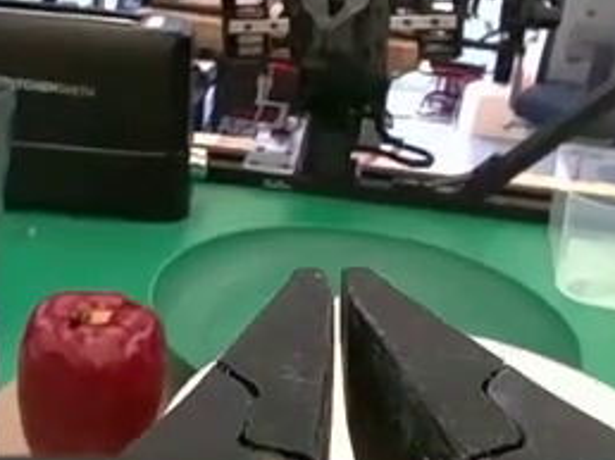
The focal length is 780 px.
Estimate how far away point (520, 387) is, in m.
0.07
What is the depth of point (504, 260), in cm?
66.5
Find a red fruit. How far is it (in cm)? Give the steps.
Position in the image: (94, 339)
Opposite edges: (20, 374), (163, 374)
Size in the image = 163 - 20 = 143 px
Actual size ≈ 6.0 cm
Distance from the camera = focal length * actual size / size in the image = 780 * 6.0 / 143 = 32.7 cm
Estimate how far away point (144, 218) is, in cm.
66.6
